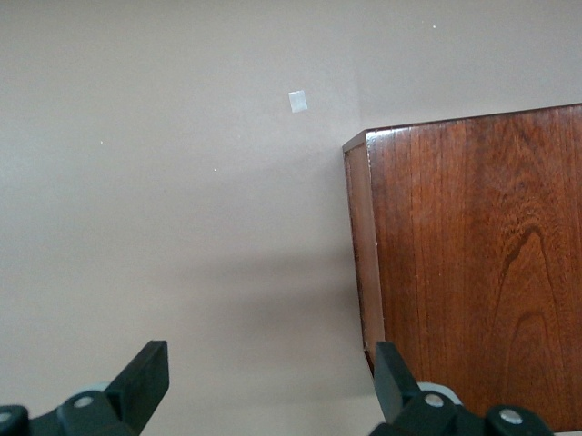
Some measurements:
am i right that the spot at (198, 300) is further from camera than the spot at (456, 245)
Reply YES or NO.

YES

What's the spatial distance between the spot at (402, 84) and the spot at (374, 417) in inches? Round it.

About 21 inches.

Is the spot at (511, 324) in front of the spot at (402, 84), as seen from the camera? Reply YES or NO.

YES

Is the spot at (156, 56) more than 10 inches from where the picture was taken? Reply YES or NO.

YES

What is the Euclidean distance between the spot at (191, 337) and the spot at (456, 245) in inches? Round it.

Around 17 inches.

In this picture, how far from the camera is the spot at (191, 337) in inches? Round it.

The spot at (191, 337) sits about 23 inches away.

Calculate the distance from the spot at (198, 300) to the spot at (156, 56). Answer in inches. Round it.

About 15 inches.

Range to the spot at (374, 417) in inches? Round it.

23 inches, roughly.

